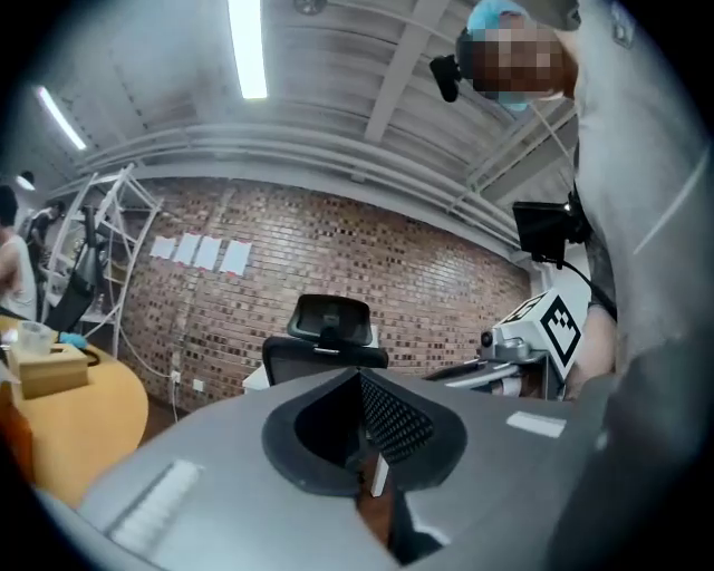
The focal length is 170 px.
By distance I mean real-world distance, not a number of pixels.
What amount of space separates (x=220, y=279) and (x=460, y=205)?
7.947 ft

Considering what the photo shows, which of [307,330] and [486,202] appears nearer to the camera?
[307,330]

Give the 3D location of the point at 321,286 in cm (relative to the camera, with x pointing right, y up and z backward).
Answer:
(-27.1, -2.3, -135.4)

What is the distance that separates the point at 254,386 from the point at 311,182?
1.765 metres

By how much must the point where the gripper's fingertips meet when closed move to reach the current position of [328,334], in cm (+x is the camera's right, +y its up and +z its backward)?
(-10.0, -12.3, -45.4)

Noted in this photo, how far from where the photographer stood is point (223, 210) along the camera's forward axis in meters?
1.273

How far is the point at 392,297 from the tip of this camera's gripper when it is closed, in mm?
1416

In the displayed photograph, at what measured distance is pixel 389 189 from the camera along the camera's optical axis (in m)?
1.768

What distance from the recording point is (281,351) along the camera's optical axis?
0.569 meters

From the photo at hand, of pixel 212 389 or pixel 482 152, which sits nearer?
pixel 212 389

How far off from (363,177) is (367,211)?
0.398 meters

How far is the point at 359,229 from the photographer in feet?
5.115

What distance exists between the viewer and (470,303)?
1.710 m

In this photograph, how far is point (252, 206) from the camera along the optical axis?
135.0 centimetres

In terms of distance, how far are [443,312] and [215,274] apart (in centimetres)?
212.3

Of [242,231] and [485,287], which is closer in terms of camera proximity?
[242,231]

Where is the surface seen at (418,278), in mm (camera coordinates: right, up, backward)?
(631, 49, -1601)

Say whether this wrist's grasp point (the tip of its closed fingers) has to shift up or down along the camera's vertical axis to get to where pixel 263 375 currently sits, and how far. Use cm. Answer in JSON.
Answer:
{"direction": "down", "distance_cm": 45.8}

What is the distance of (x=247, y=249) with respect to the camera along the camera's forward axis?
126.0 centimetres

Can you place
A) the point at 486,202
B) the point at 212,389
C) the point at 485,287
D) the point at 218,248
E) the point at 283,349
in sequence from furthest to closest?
the point at 485,287 → the point at 486,202 → the point at 218,248 → the point at 212,389 → the point at 283,349

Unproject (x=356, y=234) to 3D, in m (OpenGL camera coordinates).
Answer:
(0.013, 0.455, -1.537)

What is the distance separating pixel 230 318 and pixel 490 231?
117.06 inches

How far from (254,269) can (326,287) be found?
0.606m

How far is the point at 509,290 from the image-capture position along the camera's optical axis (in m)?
1.975

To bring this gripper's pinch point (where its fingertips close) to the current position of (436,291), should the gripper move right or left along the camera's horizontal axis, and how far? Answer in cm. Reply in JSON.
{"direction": "right", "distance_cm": 82.9}

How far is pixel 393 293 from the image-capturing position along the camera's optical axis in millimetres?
1496

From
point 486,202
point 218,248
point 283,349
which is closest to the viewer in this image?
point 283,349
